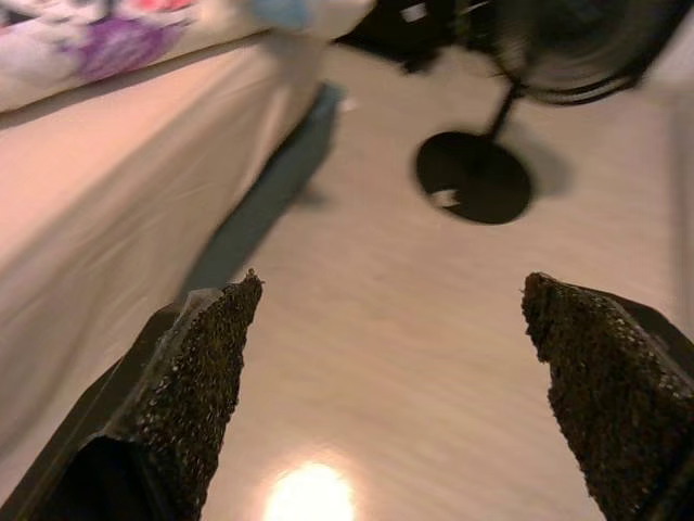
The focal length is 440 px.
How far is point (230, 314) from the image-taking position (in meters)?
0.09

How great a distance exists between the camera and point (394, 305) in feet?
2.93

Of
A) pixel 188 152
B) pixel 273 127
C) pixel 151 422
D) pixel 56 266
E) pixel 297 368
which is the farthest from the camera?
pixel 297 368

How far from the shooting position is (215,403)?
0.08 metres

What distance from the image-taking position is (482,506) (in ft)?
2.50

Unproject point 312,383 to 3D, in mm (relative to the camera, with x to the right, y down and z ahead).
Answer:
(-62, 232, 801)

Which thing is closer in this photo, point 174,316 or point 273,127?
point 174,316

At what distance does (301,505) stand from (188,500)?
735 mm

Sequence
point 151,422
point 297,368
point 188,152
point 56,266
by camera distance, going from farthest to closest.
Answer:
point 297,368
point 188,152
point 56,266
point 151,422

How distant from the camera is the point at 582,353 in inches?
3.25

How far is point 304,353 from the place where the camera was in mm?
822

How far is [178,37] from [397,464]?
730 mm

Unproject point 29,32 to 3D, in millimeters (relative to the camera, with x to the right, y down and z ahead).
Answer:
(-302, -214, 415)

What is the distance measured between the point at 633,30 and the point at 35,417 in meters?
1.06

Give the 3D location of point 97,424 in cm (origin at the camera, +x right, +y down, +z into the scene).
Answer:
(-3.4, 2.3, 5.9)

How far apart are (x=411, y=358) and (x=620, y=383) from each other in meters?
0.80

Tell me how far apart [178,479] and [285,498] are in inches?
29.08

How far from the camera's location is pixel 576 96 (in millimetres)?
838

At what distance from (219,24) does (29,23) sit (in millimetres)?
199

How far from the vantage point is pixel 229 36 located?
1.803 feet

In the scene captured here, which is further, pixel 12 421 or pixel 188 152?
pixel 188 152

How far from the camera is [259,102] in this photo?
2.004 ft

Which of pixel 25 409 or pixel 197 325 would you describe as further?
pixel 25 409
